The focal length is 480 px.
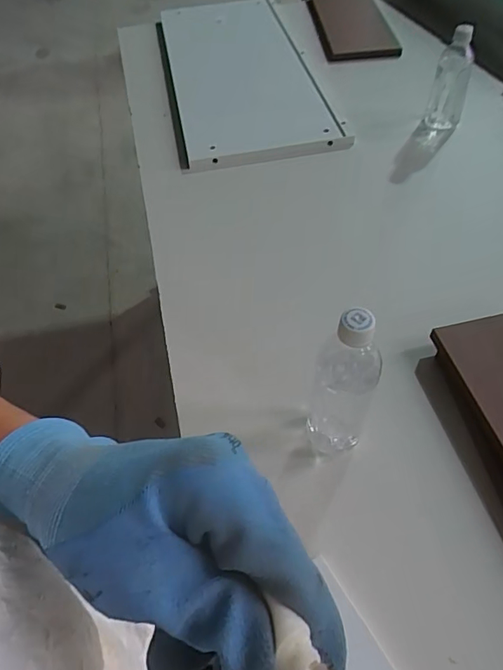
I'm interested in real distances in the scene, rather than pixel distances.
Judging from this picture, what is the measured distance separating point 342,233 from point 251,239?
19.1 cm

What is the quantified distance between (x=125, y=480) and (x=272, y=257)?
885 millimetres

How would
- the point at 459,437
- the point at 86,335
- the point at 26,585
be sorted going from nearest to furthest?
the point at 26,585 < the point at 459,437 < the point at 86,335

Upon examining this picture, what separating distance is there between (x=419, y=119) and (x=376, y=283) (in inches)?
14.45

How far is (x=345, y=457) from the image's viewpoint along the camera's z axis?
0.573 metres

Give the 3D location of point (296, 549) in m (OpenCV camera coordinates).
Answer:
(0.017, 0.080, 0.179)

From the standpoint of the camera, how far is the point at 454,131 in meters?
0.999

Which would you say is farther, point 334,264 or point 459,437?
point 334,264

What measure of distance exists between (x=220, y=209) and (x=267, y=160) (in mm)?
137

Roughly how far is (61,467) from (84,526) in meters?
0.034

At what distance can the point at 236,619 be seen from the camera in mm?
171

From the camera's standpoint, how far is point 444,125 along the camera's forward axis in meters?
1.008

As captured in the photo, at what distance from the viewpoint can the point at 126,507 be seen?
0.177 meters

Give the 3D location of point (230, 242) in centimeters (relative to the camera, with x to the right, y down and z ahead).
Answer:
(-4.6, -19.9, 103.7)

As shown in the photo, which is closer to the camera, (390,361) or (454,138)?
(390,361)

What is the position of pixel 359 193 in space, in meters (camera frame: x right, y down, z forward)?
(0.212, -0.278, 0.945)

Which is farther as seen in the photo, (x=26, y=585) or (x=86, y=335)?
(x=86, y=335)

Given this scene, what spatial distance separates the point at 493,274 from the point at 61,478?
975mm

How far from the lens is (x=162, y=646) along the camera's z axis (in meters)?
0.195

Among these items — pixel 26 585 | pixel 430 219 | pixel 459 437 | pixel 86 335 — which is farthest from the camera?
pixel 86 335

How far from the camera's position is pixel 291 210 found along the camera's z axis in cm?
98.3

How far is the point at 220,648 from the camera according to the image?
0.551 ft

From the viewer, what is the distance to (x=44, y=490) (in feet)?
0.648
